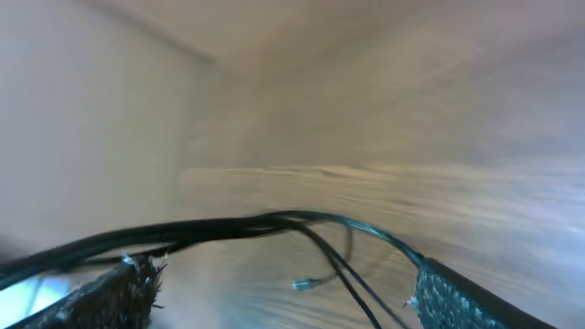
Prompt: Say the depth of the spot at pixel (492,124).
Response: 26.5 cm

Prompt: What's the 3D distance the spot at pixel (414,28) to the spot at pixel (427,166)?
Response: 18.2 cm

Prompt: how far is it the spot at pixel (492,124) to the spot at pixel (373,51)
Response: 20.1 cm

